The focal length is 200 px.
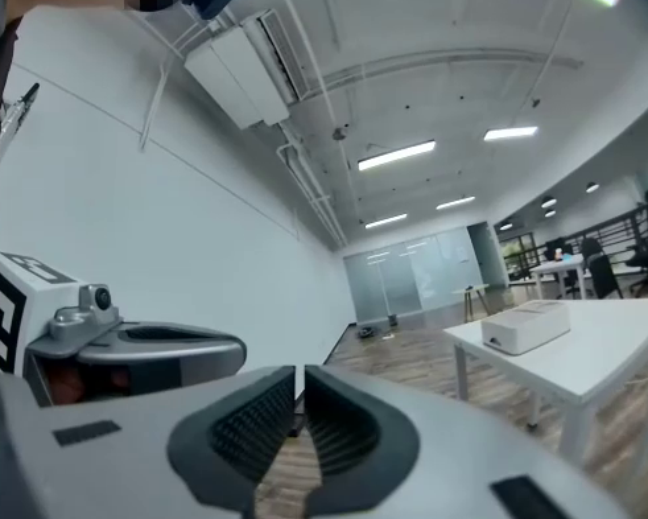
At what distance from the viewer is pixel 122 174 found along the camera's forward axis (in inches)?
25.28

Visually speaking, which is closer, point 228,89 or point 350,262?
point 228,89

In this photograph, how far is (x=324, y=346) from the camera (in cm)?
306.3

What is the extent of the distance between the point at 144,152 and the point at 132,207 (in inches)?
14.89

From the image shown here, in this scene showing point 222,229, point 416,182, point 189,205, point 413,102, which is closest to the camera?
point 189,205

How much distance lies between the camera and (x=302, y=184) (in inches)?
107.23

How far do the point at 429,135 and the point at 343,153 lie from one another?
2199 millimetres

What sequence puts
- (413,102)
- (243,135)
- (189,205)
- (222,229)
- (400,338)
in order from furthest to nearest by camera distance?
1. (400,338)
2. (413,102)
3. (243,135)
4. (222,229)
5. (189,205)

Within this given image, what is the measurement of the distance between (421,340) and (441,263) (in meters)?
3.086

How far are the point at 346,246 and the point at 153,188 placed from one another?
542.1 cm

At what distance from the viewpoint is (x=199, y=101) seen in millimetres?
1354

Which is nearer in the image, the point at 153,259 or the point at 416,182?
the point at 153,259

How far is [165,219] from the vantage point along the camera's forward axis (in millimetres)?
886

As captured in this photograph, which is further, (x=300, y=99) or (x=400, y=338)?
(x=400, y=338)

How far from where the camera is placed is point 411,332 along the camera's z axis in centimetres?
382.0

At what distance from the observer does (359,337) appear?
433.1 centimetres

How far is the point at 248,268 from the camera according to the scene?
1608 mm

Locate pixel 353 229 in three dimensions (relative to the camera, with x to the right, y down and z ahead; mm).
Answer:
(879, -910, 5984)

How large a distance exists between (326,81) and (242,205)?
67.11 inches

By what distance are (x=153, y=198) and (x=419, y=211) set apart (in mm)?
6137

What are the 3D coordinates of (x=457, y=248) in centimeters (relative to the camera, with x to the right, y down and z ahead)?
(385.3, -32.0, 531.6)

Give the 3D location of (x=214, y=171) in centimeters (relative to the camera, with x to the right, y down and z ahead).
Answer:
(-88.8, -74.6, 142.6)

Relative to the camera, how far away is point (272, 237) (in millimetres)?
2242
